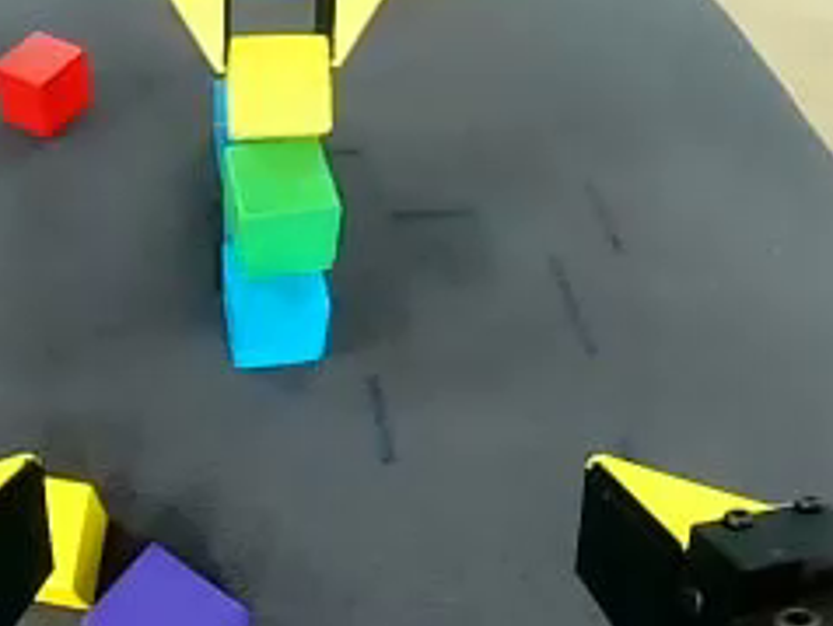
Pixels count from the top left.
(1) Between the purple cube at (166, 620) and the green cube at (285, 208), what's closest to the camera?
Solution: The purple cube
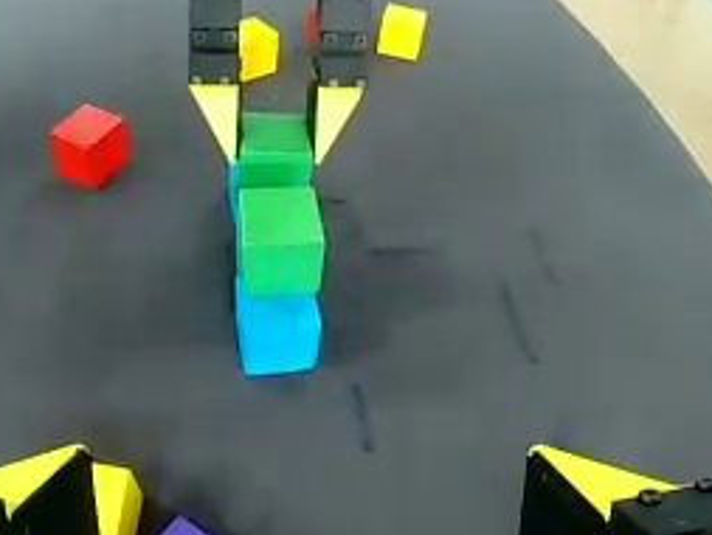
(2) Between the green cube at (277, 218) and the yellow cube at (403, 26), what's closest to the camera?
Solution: The green cube
